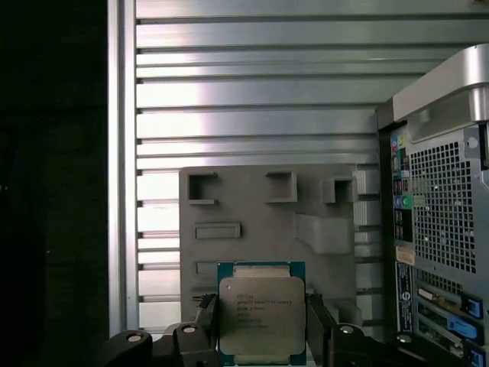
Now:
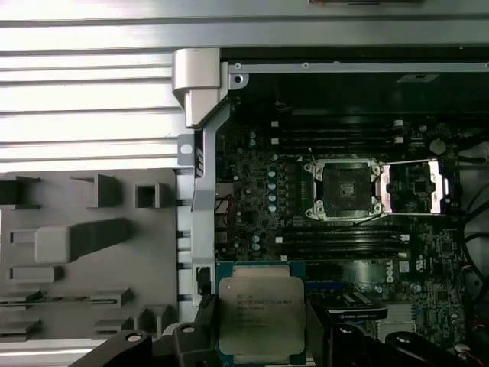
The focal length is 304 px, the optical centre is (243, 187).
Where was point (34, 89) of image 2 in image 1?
[206, 85]
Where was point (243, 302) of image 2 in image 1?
moved
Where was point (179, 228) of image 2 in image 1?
[355, 223]
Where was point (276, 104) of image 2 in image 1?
hidden
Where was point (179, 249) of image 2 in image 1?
[355, 243]
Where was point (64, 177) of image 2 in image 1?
[242, 172]
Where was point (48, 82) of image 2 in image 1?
[220, 79]
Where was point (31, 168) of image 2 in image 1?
[205, 164]
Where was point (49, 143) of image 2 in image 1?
[222, 139]
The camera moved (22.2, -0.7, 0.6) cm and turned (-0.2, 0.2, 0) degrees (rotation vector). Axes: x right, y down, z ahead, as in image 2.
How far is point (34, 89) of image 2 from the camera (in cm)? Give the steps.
Match in image 1: (206, 85)
Lens distortion: small
Corrected for the turn = (206, 85) rotated by (0.2, -0.2, 0) degrees = (205, 84)
Shift in x = 205 - 34 = 171 px
Pixels from centre = 205 - 243 = -38 px
Depth = (focal length * move right - pixels from centre * move ahead) / shift = (304 * 22.2 - (-38) * 0.6) / 171 = (6748.8 - (-22.8)) / 171 = 6771.6 / 171 = 39.6 cm
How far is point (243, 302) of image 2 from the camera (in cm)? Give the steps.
Match in image 1: it moved, so can't triangulate
Depth: about 15.0 cm
